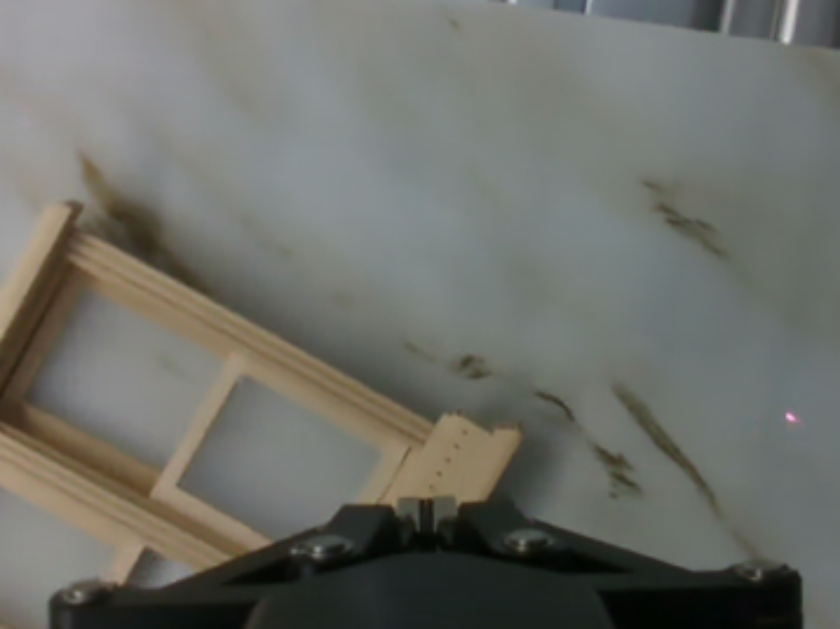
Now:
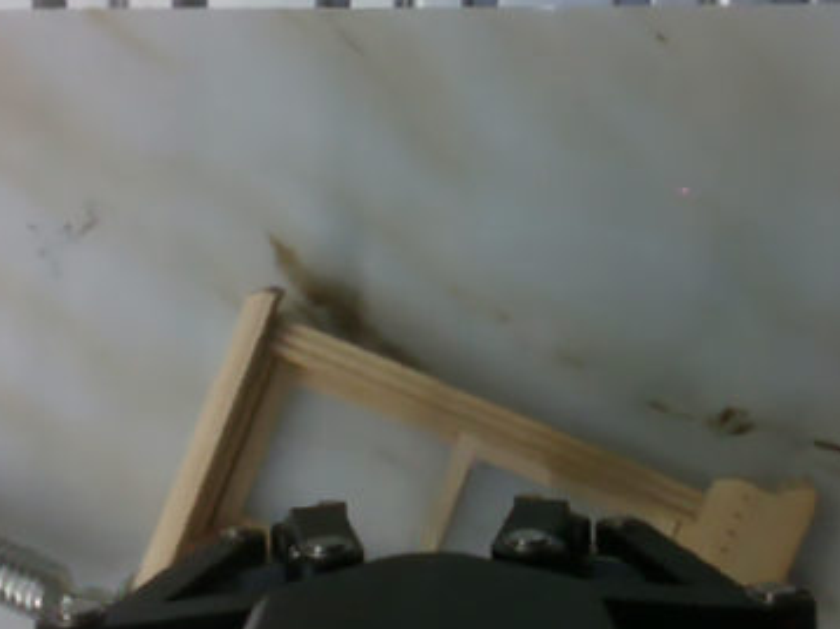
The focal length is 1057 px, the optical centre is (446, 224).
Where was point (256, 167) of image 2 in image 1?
[74, 87]
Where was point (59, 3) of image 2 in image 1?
out of view
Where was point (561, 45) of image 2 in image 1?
[365, 16]
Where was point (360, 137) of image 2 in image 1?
[173, 73]
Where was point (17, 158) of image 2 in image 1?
out of view
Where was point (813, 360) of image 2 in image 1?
[544, 322]
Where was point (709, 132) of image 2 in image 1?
[484, 113]
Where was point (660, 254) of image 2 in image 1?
[428, 215]
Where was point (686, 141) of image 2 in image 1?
[462, 119]
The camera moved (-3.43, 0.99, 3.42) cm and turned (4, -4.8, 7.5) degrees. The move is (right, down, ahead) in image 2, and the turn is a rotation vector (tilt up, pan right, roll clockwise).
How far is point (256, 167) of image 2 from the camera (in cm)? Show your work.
Same point in image 1: (74, 87)
Lens distortion: small
Corrected for the turn = (74, 87) rotated by (-4, 4.8, -7.5) degrees = (163, 206)
Disparity in x = 163 - 256 = -93 px
Pixels from centre = 163 - 446 = -283 px
Depth = (focal length · move right - pixels from centre · move ahead) / disparity = (1057 · (-3.43) - (-283) · 3.42) / (-93) = (-3625.51 - (-967.86)) / (-93) = -2657.65 / (-93) = 28.6 cm
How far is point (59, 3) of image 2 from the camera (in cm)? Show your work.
Same point in image 1: out of view, so can't triangulate
Depth by eye ≈ 29.6 cm
